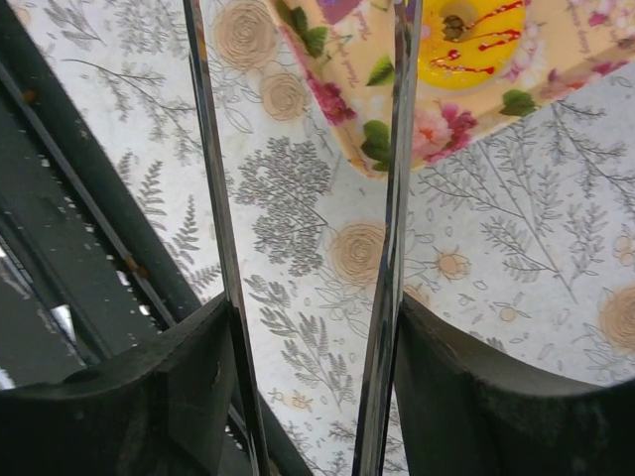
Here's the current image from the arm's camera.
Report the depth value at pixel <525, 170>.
Looks like 249 millimetres.
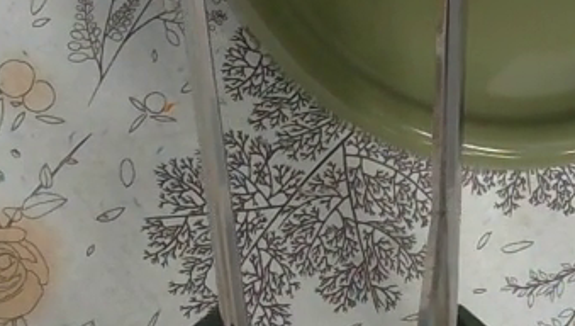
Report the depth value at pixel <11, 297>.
Looks like 201 millimetres.
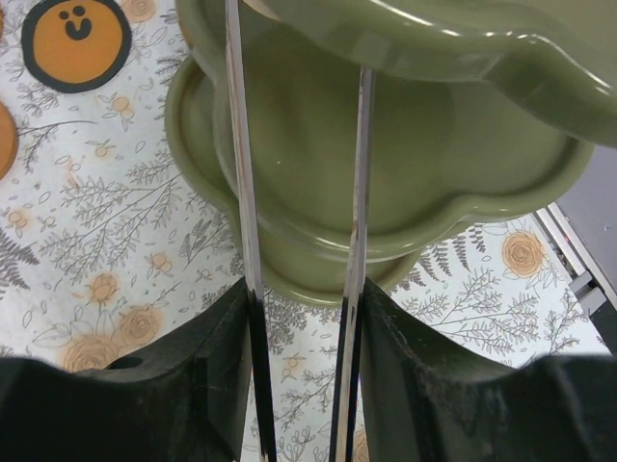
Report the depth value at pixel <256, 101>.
Looks like 200 millimetres.
